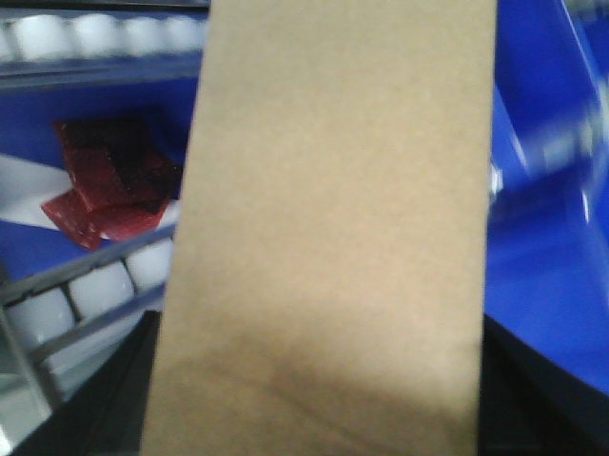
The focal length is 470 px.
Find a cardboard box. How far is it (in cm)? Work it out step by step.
Position in the image: (333, 218)
Edges: (180, 221), (485, 236)
Size in pixels = √((485 - 180)² + (236 - 221)²) = 305 px
Physical size ≈ 5.7 cm
Depth = focal length × physical size / size in pixels = 470 × 5.7 / 305 = 8.8 cm
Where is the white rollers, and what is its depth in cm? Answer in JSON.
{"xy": [90, 290], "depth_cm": 29.3}
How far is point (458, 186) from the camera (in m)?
0.09
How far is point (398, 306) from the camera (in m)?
0.08
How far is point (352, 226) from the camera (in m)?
0.09
